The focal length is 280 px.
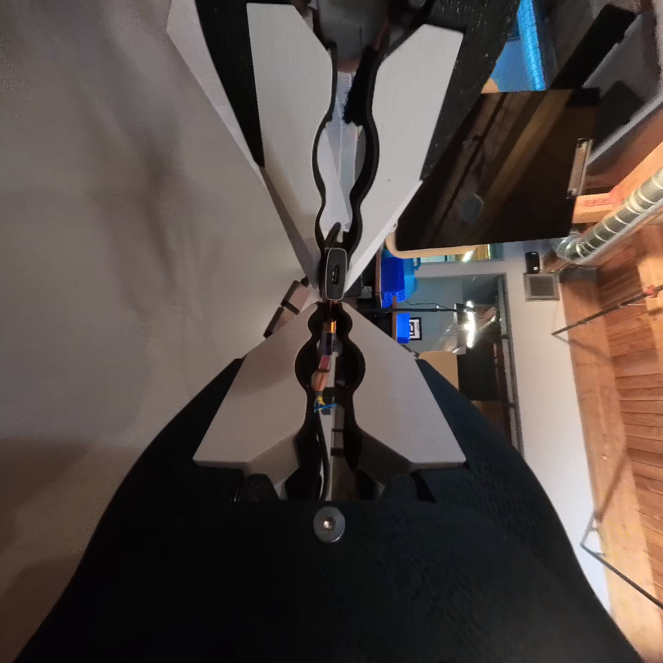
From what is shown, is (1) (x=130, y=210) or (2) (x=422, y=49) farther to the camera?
(1) (x=130, y=210)

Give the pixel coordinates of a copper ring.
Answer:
(332, 327)

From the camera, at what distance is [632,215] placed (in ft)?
7.130

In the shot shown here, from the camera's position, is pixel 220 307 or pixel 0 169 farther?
pixel 220 307

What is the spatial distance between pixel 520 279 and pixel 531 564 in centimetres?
471.7

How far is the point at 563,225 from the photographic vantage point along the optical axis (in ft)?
2.180

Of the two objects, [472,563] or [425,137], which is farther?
[425,137]

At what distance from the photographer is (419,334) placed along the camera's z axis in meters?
2.824

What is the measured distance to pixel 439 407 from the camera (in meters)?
0.078

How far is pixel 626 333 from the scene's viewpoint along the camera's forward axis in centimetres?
315.1

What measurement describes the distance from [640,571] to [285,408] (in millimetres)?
4895

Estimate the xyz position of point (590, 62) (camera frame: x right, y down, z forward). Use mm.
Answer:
(621, -645, 667)

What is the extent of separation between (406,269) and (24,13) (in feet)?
7.746

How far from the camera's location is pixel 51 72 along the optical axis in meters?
0.138

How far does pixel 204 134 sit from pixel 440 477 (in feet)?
1.028

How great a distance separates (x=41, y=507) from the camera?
0.444ft

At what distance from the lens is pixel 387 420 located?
0.243 ft

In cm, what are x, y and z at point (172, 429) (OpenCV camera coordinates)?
(-4.1, 2.5, 7.2)
